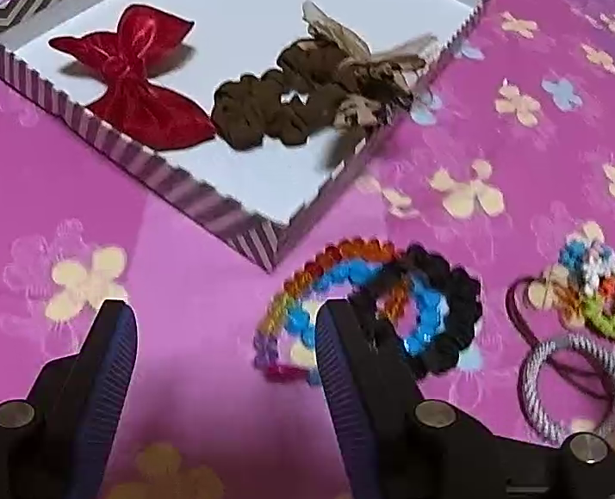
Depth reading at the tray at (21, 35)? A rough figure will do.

279 millimetres

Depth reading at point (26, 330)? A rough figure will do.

195 millimetres

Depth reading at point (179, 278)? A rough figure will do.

224 millimetres

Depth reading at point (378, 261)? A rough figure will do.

236 millimetres

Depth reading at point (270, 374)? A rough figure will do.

207 millimetres

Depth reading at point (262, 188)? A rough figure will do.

259 millimetres

